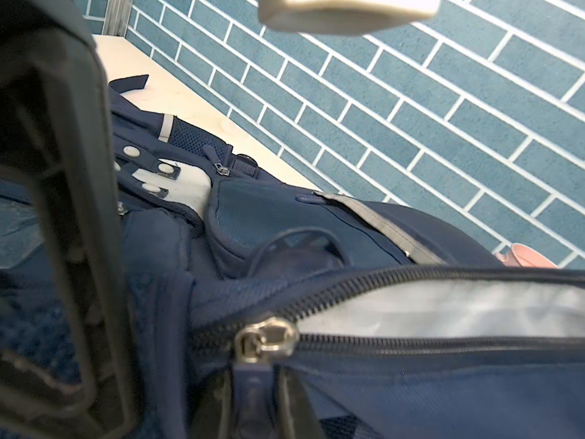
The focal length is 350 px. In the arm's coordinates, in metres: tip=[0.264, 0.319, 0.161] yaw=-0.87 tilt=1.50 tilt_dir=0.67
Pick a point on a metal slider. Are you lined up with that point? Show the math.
Metal slider: at (264, 341)
Spot straight below the gripper: (246, 387)
Error right in the image: about -0.002 m
Error up in the image: about 0.003 m
Image right, in the arm's axes = (cos(yaw), sin(yaw)) = (cos(-0.87), sin(-0.87)) = (0.645, -0.764)
Image up, in the arm's axes = (-sin(yaw), cos(yaw)) = (0.764, 0.645)
Move = error right * image right + error up * image up = -0.002 * (0.645, -0.764) + 0.003 * (0.764, 0.645) = (0.001, 0.003) m
Target = tip + move = (0.264, 0.319) + (0.001, 0.003) = (0.265, 0.322) m
Distance to move = sqrt(0.001^2 + 0.003^2) = 0.003 m
Lined up (within 0.02 m)? 0.003 < 0.02, so yes
